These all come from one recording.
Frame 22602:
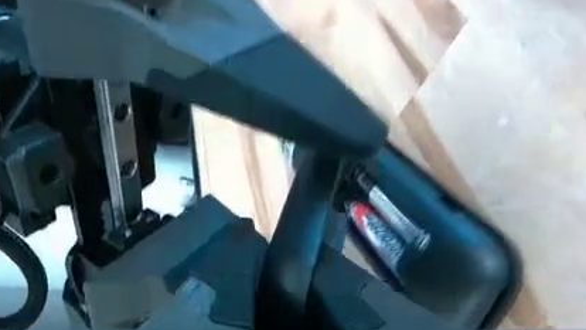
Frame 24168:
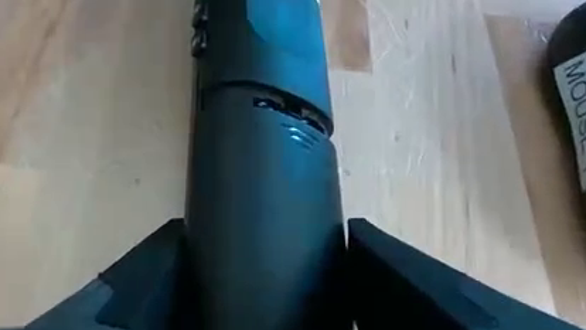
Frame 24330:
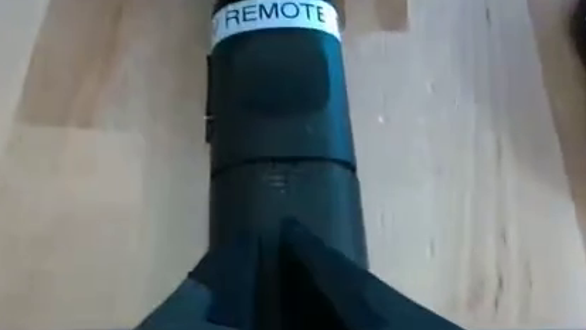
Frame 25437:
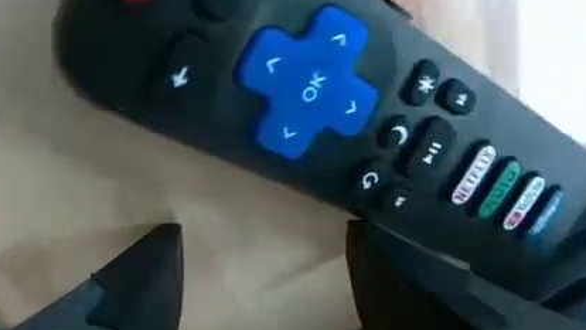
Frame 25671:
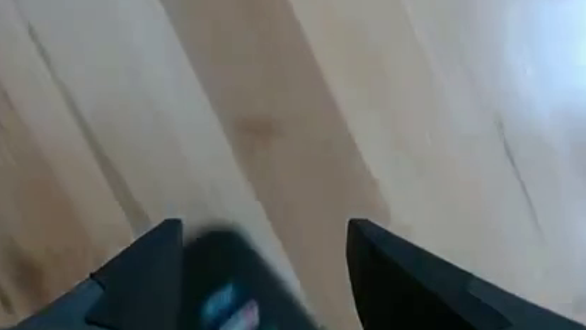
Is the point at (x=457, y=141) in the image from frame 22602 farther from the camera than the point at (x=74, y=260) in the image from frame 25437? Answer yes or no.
Yes.
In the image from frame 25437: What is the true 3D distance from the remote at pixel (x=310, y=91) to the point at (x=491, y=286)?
About 4.4 cm.
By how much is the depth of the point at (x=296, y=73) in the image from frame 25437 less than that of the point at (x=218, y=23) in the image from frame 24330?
5.4 cm.
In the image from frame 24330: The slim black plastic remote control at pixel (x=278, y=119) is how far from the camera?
About 12.3 cm.
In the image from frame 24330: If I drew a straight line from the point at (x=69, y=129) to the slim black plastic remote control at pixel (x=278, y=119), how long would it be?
About 6.8 cm.
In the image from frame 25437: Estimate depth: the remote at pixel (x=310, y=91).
About 8.8 cm.
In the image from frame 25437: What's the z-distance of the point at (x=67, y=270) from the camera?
About 8.9 cm.
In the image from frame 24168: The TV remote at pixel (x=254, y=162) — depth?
About 9.4 cm.
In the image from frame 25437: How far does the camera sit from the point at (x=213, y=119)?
About 8.3 cm.
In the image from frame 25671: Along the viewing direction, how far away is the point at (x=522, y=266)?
About 20.0 cm.
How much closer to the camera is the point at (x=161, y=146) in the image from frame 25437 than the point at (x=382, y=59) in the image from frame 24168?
6.9 cm.
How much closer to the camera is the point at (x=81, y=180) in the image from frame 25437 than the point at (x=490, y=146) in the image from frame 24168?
6.5 cm.
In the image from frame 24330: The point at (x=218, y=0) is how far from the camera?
About 14.4 cm.
